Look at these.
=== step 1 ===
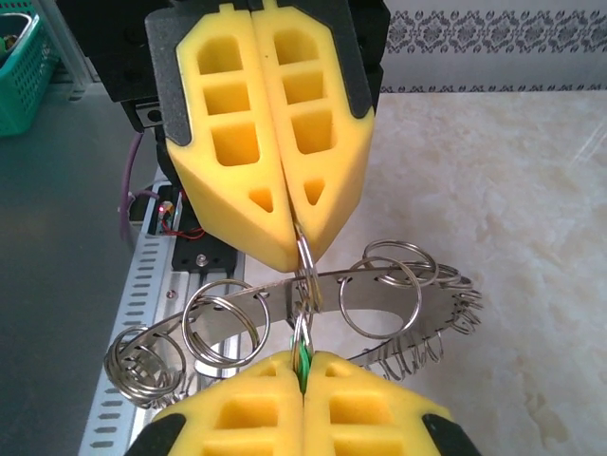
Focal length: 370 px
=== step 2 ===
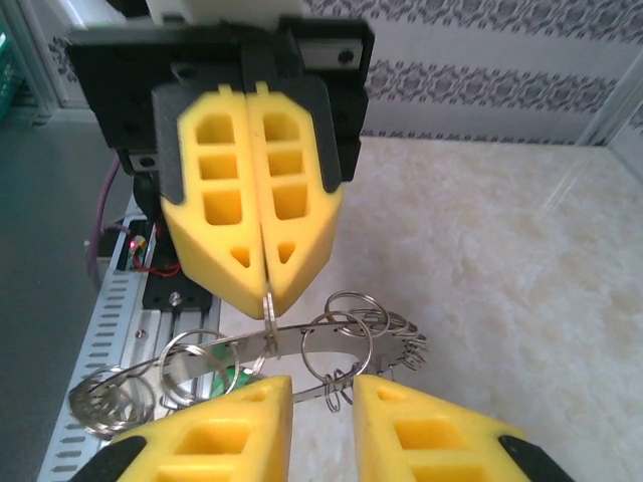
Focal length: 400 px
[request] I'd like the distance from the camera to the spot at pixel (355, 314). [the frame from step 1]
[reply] 0.39 meters.
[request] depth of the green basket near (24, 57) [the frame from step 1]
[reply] 0.54 meters.
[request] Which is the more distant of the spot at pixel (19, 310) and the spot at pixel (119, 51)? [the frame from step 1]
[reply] The spot at pixel (19, 310).
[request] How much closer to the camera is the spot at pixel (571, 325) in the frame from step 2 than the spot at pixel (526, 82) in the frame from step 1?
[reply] 0.25 meters.
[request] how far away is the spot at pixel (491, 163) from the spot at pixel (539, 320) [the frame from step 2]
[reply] 0.31 meters.
